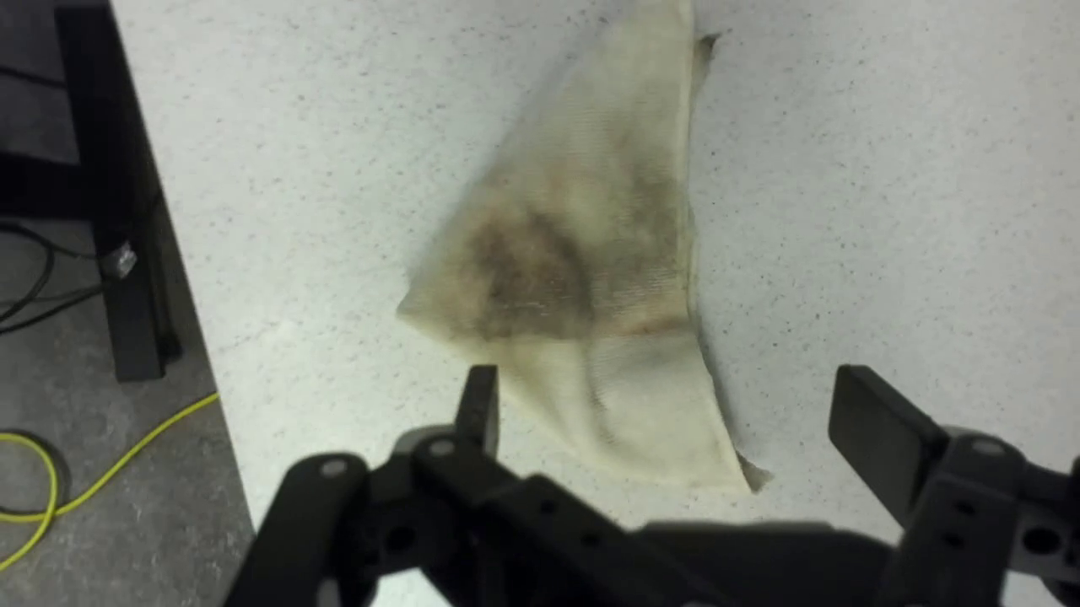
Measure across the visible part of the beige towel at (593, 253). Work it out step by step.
Actual size ~ 13.9 cm
Opposite edges: (420, 268), (692, 246)
Size in pixels = sqrt((692 - 420)**2 + (268 - 246)**2) = 273 px
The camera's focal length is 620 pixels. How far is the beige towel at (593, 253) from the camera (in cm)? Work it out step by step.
Depth = focal length * actual size / size in pixels = 620 * 13.9 / 273 = 31.6 cm
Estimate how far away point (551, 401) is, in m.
0.324
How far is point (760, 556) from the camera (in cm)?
9.0
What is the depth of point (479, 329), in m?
0.311
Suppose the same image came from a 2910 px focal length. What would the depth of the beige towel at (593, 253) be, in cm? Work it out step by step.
Depth = focal length * actual size / size in pixels = 2910 * 13.9 / 273 = 148.2 cm
